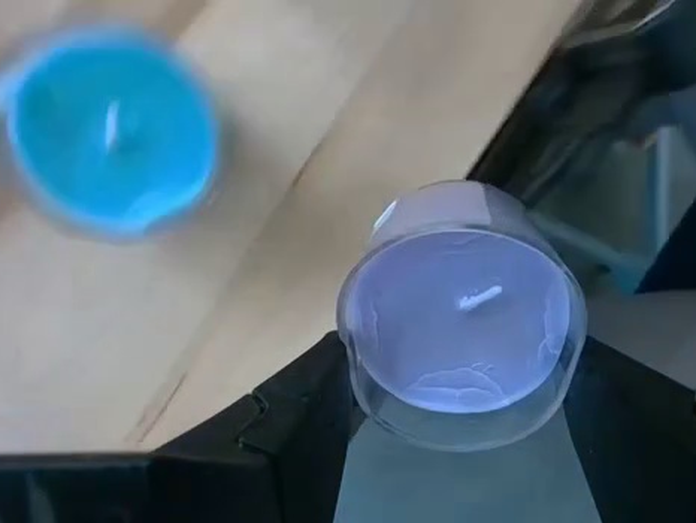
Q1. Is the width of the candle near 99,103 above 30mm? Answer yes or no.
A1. Yes.

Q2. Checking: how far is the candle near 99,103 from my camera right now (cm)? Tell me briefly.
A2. The candle near 99,103 lies at roughly 12.0cm from the camera.

